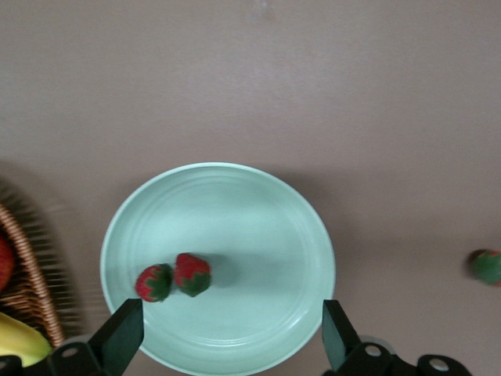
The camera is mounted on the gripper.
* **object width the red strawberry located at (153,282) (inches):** 1.1
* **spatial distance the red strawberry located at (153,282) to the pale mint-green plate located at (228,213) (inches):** 3.3
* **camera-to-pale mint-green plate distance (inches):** 10.4
